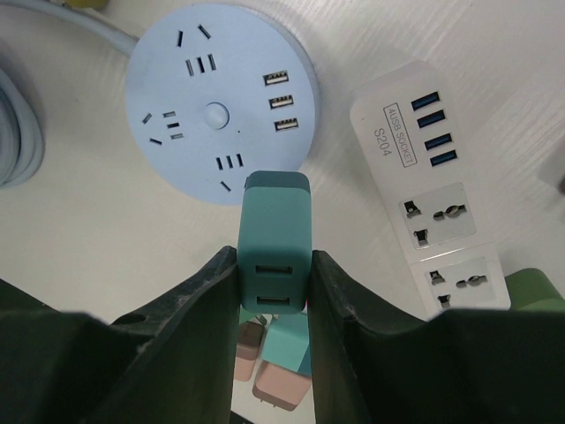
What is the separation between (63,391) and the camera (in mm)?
31

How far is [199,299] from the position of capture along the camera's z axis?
83mm

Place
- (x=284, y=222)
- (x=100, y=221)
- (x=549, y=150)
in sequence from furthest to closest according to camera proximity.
(x=100, y=221) → (x=549, y=150) → (x=284, y=222)

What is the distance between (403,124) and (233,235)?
14.1 cm

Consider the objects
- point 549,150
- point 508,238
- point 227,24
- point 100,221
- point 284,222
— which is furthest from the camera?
point 100,221

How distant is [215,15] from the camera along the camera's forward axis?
0.16 metres

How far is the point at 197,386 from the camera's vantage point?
0.223 feet

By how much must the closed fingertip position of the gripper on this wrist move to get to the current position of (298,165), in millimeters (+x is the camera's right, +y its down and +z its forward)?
(13, -43, 42)

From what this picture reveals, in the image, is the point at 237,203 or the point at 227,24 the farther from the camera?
the point at 237,203

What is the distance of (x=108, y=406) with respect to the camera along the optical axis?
39mm

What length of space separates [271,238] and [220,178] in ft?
0.31

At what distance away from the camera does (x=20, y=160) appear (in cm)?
23.9

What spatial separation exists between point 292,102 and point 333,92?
0.03 metres

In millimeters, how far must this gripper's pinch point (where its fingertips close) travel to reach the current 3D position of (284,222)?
30

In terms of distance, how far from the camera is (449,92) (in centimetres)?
16.1

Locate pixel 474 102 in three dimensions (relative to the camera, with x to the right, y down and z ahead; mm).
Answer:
(106, -59, 188)

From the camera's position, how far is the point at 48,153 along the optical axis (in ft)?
0.82

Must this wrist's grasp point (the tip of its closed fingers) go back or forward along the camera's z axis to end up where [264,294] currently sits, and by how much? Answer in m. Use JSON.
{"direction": "back", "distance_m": 0.024}

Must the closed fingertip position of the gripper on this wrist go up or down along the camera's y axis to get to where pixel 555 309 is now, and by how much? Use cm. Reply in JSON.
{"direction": "down", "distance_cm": 4.2}

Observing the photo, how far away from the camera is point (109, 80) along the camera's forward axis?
21.7 cm

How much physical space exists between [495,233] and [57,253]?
33.9 centimetres

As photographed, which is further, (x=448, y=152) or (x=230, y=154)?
(x=230, y=154)

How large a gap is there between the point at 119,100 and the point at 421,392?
0.24m

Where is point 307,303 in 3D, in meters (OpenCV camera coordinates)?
(0.010, 0.034, 0.127)

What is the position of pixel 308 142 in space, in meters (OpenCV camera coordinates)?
(0.015, -0.035, 0.185)

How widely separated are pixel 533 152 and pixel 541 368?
208 mm
